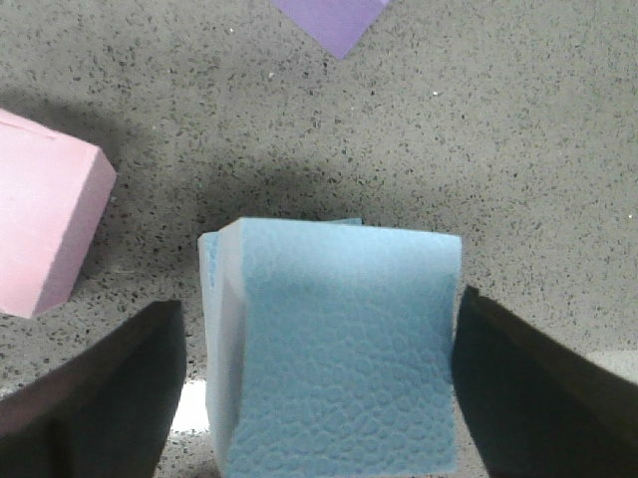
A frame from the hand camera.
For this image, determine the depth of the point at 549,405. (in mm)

I'd say 79 mm.

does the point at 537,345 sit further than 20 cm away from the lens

No.

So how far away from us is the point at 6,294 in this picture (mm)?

Depth: 154 mm.

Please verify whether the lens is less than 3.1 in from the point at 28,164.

No.

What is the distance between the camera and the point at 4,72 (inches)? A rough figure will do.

Depth: 8 in.

